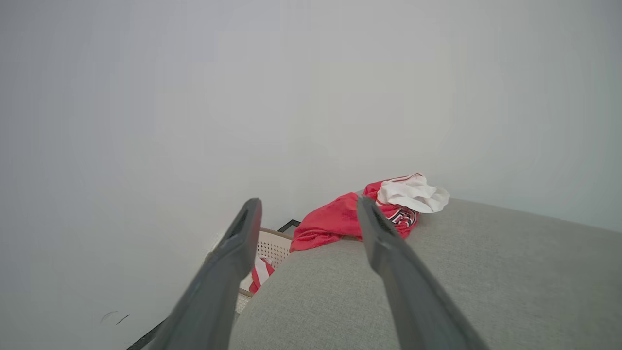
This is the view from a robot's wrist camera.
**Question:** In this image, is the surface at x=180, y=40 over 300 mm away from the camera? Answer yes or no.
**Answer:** yes

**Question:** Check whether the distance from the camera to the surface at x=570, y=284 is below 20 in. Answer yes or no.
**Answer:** yes

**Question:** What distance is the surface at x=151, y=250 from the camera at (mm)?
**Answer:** Roughly 592 mm.

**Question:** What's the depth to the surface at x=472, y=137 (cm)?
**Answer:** About 58.8 cm from the camera.

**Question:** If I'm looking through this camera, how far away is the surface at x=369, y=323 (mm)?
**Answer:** Approximately 271 mm.

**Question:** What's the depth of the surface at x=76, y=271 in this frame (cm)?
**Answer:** 47.2 cm or so.

